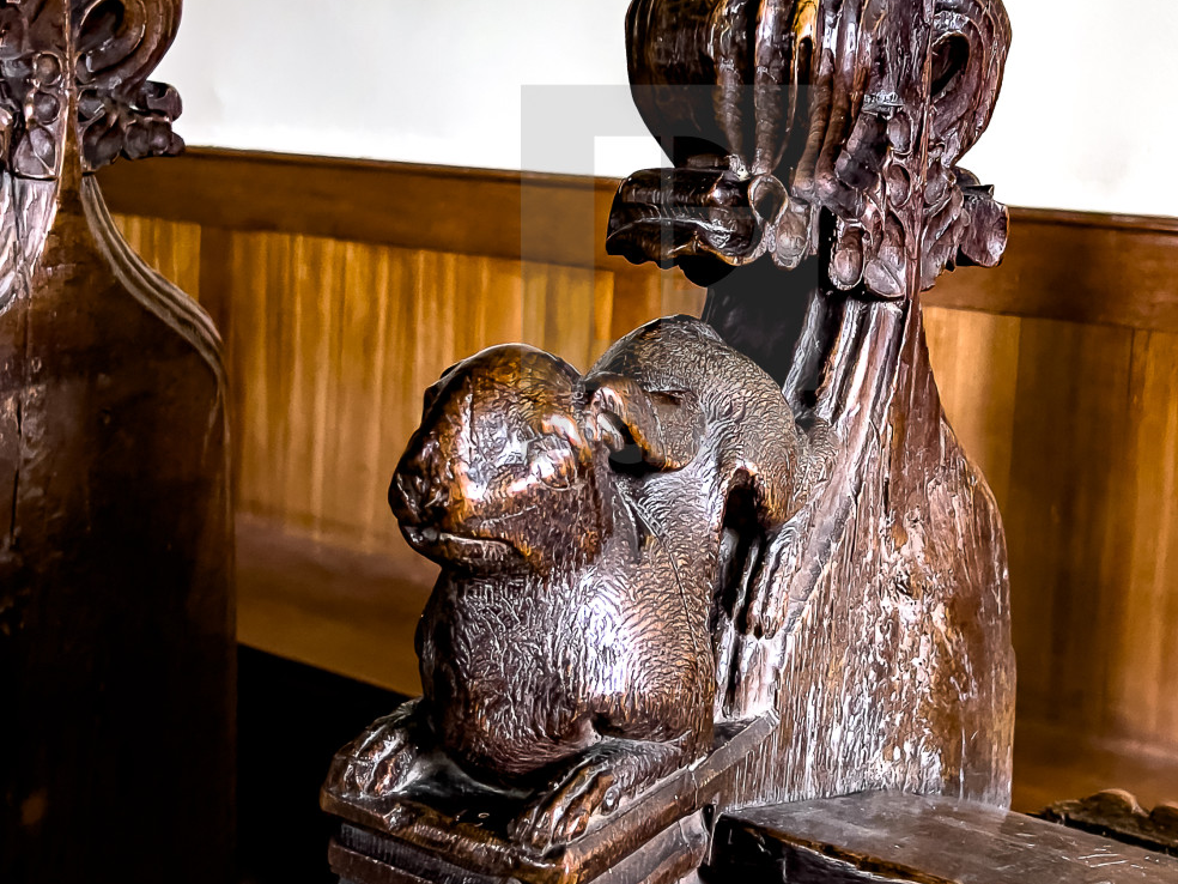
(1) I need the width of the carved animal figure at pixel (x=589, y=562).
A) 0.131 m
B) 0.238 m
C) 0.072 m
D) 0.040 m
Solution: A
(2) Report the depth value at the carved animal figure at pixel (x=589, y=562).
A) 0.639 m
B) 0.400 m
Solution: A
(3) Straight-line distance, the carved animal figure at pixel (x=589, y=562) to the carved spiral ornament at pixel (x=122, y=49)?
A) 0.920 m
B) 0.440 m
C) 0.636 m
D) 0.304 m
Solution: C
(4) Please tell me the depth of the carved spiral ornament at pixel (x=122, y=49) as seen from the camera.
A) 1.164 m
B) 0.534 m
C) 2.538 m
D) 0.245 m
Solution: A
